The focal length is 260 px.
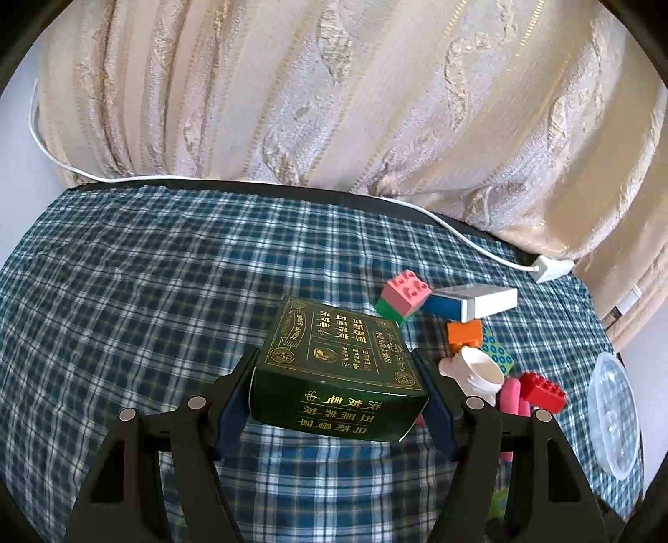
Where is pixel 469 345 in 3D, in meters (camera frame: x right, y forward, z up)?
(0.117, 0.198, -0.054)

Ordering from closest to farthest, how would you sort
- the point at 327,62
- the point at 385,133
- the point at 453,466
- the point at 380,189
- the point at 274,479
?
the point at 274,479 → the point at 453,466 → the point at 327,62 → the point at 385,133 → the point at 380,189

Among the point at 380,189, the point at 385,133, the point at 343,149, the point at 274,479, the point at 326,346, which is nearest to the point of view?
the point at 326,346

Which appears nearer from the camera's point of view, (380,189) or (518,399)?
(518,399)

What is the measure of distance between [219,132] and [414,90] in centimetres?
26.8

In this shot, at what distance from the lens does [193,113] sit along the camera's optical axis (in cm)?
26.2

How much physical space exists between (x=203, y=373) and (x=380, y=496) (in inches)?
6.09

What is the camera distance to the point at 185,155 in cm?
31.4

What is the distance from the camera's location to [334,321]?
12.1 centimetres

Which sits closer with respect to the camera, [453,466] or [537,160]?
[453,466]

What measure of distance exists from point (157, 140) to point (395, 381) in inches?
16.67

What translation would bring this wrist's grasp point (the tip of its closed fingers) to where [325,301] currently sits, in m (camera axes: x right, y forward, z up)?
(-0.009, 0.105, 0.018)

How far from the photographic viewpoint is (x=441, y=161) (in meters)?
0.313

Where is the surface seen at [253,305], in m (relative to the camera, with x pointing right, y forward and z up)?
(-0.072, 0.217, -0.019)

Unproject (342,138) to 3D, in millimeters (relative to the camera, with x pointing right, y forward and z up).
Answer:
(11, 311, 197)

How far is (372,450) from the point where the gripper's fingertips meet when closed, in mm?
88

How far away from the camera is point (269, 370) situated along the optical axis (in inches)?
3.10

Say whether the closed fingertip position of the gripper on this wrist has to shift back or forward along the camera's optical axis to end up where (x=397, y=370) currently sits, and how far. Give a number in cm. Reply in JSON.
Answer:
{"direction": "back", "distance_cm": 3.6}

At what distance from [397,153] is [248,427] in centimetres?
35.5

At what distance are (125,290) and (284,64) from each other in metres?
0.302

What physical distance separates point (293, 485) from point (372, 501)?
54mm

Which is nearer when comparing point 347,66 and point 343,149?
point 347,66

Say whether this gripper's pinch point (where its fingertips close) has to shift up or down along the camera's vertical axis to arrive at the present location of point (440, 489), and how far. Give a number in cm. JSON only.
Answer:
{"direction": "down", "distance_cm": 11.9}

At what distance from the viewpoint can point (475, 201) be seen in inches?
13.33

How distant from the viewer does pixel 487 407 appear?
0.067 meters

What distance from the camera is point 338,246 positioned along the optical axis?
0.294 meters

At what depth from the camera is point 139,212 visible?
0.265 meters
